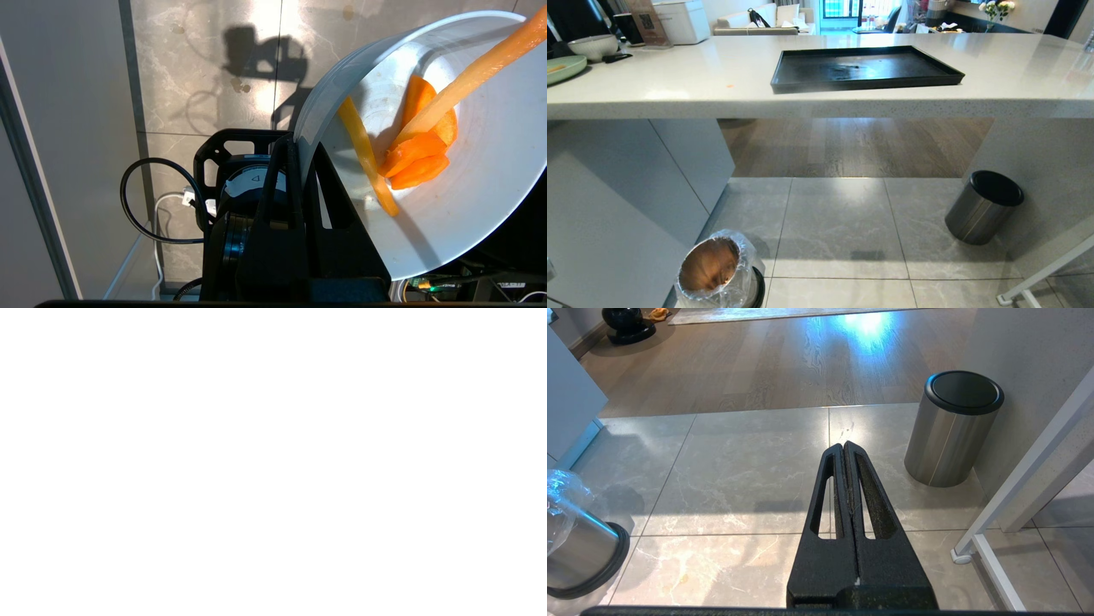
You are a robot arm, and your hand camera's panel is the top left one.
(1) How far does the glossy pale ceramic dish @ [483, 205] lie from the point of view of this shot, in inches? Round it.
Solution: The distance between the lens and the glossy pale ceramic dish @ [483, 205] is 8 in.
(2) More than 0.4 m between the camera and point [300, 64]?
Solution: Yes
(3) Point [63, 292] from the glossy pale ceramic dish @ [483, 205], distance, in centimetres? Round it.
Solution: The vector from point [63, 292] to the glossy pale ceramic dish @ [483, 205] has a length of 57 cm.
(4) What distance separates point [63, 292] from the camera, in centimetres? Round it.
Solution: Point [63, 292] has a depth from the camera of 44 cm.
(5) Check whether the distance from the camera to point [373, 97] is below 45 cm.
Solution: Yes
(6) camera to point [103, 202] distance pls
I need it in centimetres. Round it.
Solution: From the lens, point [103, 202] is about 55 cm away.
